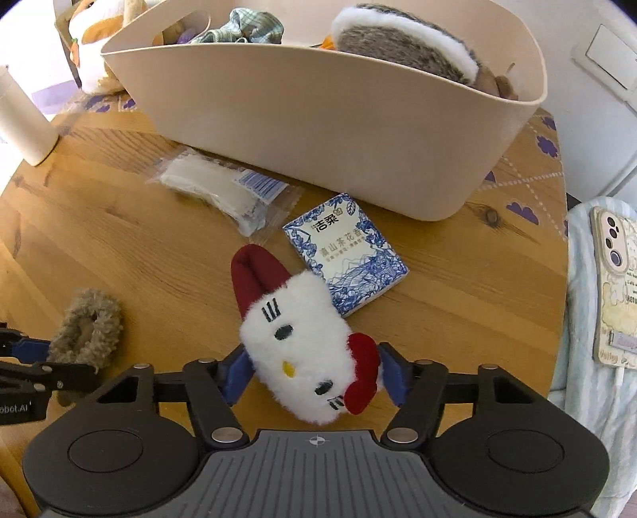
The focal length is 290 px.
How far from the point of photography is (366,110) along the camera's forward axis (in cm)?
10.9

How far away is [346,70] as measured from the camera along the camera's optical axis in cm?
9.1

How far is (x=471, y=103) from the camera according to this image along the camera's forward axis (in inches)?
3.22

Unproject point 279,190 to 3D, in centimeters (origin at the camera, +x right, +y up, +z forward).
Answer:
(-2.3, 5.9, 19.5)

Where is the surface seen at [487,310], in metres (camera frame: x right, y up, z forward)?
(0.112, -0.020, 0.169)

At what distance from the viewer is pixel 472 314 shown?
0.169 meters

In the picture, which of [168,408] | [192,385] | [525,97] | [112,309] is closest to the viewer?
[192,385]

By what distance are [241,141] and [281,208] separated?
52 mm

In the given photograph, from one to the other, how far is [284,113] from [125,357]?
0.187m

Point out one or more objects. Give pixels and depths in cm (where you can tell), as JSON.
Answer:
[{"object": "phone", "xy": [614, 287]}, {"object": "hedgehog plush", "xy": [405, 48], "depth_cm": 11.1}, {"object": "white cup", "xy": [20, 123]}, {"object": "orange plush", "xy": [99, 24]}, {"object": "beige container", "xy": [318, 132], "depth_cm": 13.6}, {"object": "green scrunchie", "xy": [247, 28], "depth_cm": 17.4}]

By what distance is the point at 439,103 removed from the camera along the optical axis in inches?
3.49

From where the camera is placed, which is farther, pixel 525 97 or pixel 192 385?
pixel 525 97

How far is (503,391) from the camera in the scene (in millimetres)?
73

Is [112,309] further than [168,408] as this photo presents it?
Yes

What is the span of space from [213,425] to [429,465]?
48mm

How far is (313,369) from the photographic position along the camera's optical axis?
0.367 ft

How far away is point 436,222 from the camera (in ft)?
0.623

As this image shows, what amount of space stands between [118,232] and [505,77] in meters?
0.308
